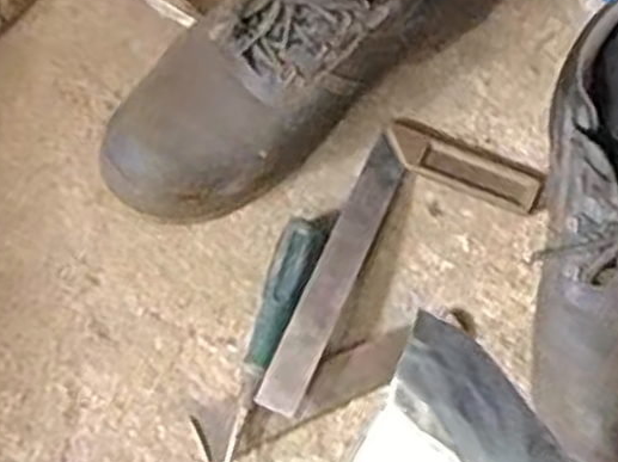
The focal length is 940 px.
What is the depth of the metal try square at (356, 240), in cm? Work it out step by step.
Endpoints: (448, 134), (299, 421)
Actual span ~ 20.6 cm
Span in pixels = sqrt((448 - 299)**2 + (421 - 134)**2) = 323 px
Depth = focal length * actual span / span in pixels = 940 * 20.6 / 323 = 60.0 cm
